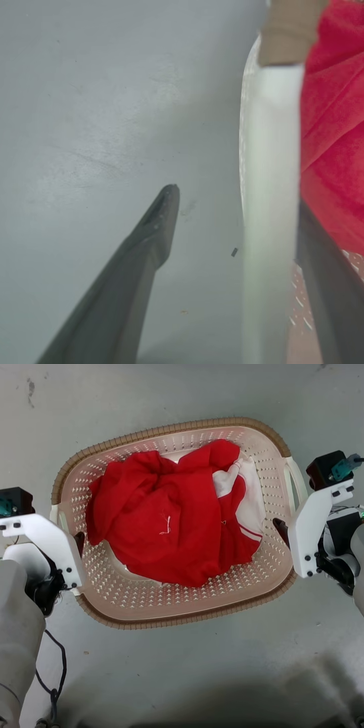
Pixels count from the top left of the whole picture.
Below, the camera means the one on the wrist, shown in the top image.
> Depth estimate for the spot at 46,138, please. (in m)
About 0.254m from the camera.
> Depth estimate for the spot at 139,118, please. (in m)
About 0.232m from the camera.
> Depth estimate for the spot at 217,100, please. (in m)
About 0.212m from the camera.
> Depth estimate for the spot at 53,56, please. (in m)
About 0.226m from the camera.
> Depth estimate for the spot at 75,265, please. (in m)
About 0.301m from the camera.
